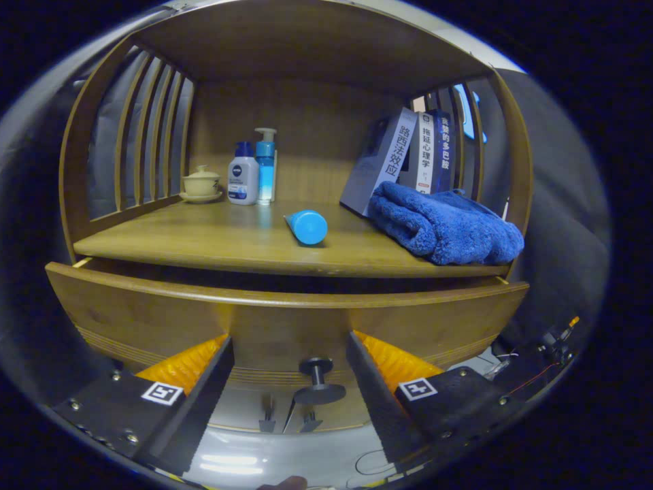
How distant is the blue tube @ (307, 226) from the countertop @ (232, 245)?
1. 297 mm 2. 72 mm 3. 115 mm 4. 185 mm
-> 2
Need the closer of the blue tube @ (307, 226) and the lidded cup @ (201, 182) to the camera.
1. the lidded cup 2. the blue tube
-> 2
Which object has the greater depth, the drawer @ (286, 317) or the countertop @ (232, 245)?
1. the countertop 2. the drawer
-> 1
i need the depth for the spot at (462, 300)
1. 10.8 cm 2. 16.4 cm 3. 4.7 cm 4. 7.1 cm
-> 2
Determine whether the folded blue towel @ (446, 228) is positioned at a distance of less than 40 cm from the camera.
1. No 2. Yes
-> 2
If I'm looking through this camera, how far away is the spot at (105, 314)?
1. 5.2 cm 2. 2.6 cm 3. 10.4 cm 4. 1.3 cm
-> 3
